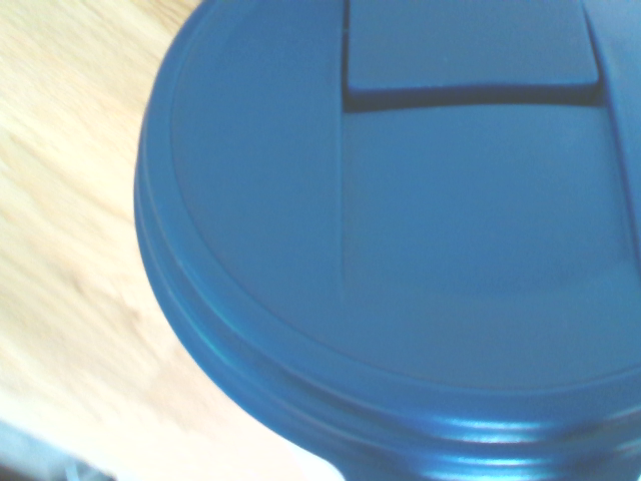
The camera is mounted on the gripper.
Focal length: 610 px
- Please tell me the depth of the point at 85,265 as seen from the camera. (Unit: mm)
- 385 mm
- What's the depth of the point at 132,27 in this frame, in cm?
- 37 cm
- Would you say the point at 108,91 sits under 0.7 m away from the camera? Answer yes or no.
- Yes
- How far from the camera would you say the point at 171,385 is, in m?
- 0.41 m
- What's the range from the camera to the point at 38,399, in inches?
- 15 in
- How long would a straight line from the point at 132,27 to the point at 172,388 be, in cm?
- 23 cm
